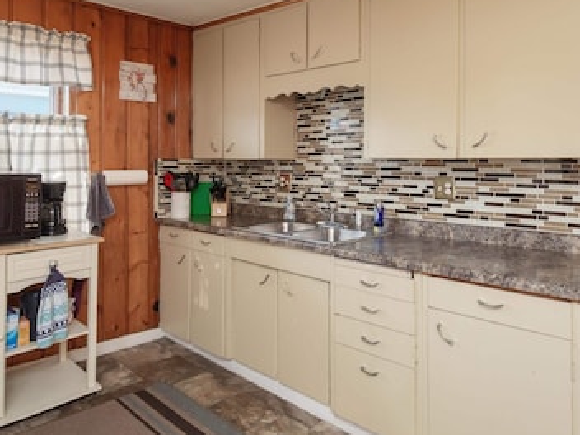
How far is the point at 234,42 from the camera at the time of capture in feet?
10.2

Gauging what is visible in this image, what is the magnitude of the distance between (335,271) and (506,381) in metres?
0.83

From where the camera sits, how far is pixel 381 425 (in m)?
2.16

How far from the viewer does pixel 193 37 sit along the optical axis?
3449mm

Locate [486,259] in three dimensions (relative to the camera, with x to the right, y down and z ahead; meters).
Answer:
(0.81, 0.16, 1.95)

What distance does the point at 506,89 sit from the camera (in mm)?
1900

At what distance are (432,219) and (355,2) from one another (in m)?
1.23

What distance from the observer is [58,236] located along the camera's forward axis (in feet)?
8.51

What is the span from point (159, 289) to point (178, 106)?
4.43 feet

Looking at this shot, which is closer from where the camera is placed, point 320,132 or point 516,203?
point 516,203

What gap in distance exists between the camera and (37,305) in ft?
8.02

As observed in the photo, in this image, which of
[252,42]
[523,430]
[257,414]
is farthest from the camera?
[252,42]

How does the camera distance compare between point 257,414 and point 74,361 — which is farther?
point 74,361

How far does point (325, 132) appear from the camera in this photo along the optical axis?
303 centimetres

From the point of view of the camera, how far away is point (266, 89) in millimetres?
2926

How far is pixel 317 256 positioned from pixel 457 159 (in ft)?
2.68

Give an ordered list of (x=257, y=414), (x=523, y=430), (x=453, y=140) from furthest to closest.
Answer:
(x=257, y=414)
(x=453, y=140)
(x=523, y=430)

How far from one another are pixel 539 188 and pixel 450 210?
1.43 ft

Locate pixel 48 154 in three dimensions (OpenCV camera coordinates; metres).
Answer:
(-1.45, -0.39, 2.78)

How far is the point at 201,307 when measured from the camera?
3060mm

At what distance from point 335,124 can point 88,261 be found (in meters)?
1.66

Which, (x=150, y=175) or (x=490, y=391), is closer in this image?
(x=490, y=391)

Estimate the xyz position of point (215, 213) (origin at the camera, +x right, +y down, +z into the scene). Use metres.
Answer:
(-0.53, -0.04, 3.35)
